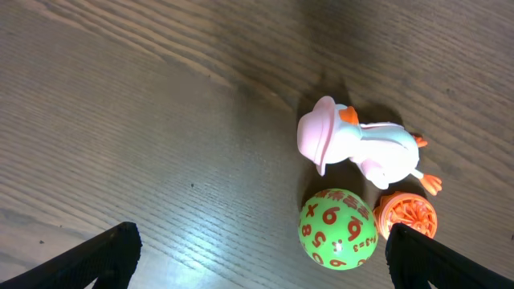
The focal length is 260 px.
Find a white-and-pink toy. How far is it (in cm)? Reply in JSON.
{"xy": [379, 145], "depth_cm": 21.6}
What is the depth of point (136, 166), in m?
0.26
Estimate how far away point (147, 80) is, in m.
0.26
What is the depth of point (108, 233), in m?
0.08
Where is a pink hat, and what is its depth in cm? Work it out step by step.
Pixel: (316, 131)
Edge pixels: (309, 158), (324, 96)
Apparent size = √((324 − 309)² + (158 − 96)²) = 64 px
True size ≈ 5.5 cm
Distance from the camera = focal length × true size / apparent size = 260 × 5.5 / 64 = 22.3 cm
